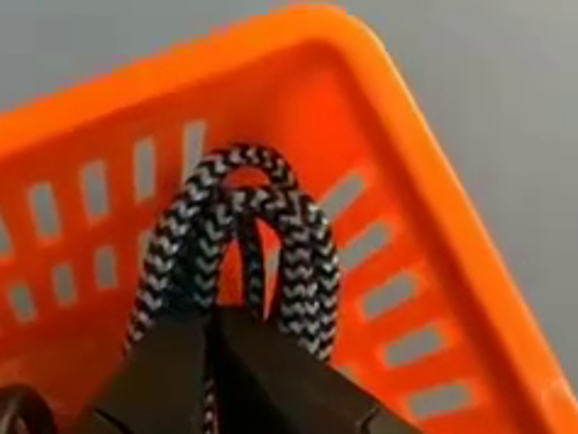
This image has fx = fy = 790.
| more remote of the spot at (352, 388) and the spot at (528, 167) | the spot at (528, 167) |
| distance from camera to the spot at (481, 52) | 15.3 cm |
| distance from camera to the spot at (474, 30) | 15.4 cm |
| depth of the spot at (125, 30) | 13.8 cm |
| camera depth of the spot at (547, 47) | 15.6 cm |
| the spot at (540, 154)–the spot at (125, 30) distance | 7.7 cm |
